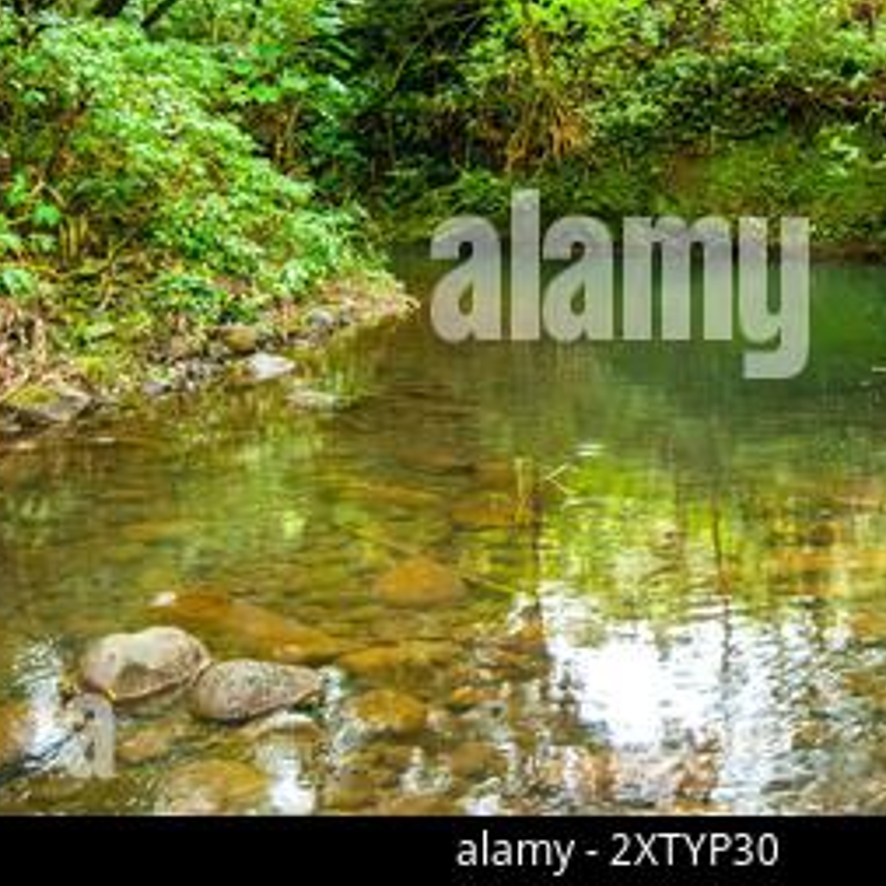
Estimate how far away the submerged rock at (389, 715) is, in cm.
365.8
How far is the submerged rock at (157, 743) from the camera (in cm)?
346.2
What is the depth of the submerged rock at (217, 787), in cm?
321.3
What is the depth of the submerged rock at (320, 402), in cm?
803.9
